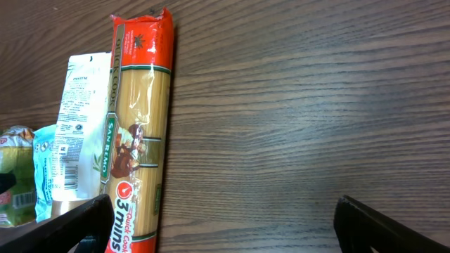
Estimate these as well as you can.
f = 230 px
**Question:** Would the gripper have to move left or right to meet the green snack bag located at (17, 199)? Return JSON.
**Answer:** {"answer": "left"}

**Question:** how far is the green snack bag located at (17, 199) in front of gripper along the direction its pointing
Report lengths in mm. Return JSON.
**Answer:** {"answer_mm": 162}

